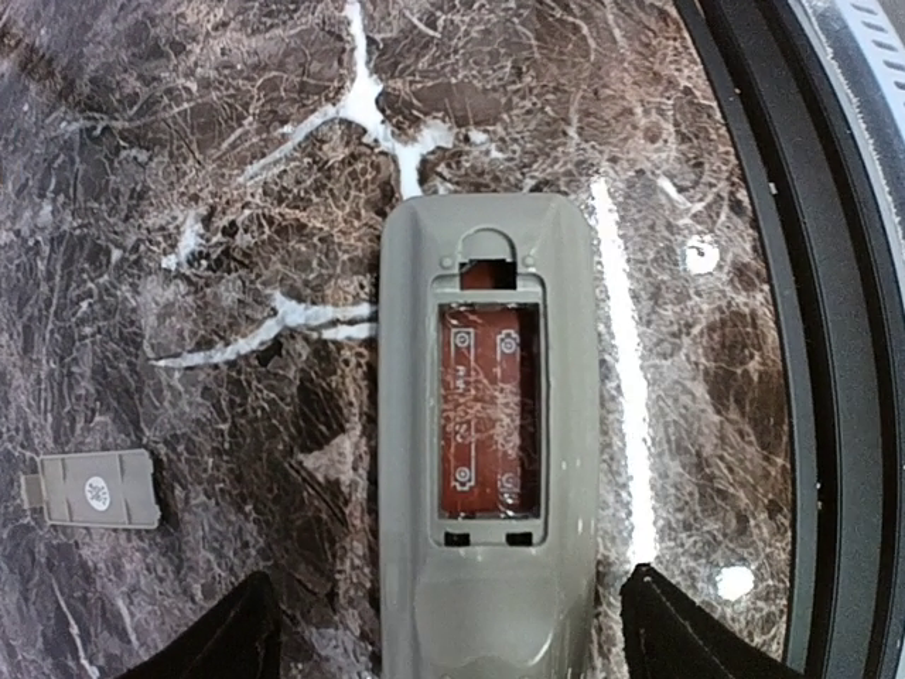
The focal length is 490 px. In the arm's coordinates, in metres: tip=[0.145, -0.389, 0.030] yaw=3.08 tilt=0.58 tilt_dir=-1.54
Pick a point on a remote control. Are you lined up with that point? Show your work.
Remote control: at (481, 566)
Going straight down, the gripper lands at: (452, 598)
Gap right in the image: about 0.006 m
Gap up in the image: about 0.008 m
Image right, in the arm's axes = (cos(yaw), sin(yaw)) = (cos(3.08), sin(3.08)) = (-0.998, 0.062)
Image up, in the arm's axes = (-sin(yaw), cos(yaw)) = (-0.062, -0.998)
Move = gap right * image right + gap up * image up = 0.006 * (-0.998, 0.062) + 0.008 * (-0.062, -0.998) = (-0.006, -0.008) m
New position = tip + move = (0.145, -0.389) + (-0.006, -0.008) = (0.139, -0.397) m
Distance to move = sqrt((-0.006)^2 + (-0.008)^2) = 0.010 m
Lined up (within 0.02 m)? 0.010 < 0.02, so yes
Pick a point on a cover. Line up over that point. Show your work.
Cover: at (92, 488)
Going straight down, the gripper lands at: (452, 598)
Gap right in the image: about -0.114 m
Gap up in the image: about 0.014 m
Image right, in the arm's axes = (cos(yaw), sin(yaw)) = (cos(3.08), sin(3.08)) = (-0.998, 0.062)
Image up, in the arm's axes = (-sin(yaw), cos(yaw)) = (-0.062, -0.998)
Move = gap right * image right + gap up * image up = -0.114 * (-0.998, 0.062) + 0.014 * (-0.062, -0.998) = (0.113, -0.021) m
New position = tip + move = (0.145, -0.389) + (0.113, -0.021) = (0.258, -0.410) m
Distance to move = sqrt(0.113^2 + (-0.021)^2) = 0.115 m
Lined up to begin with (within 0.02 m)? 0.115 >= 0.02, so no
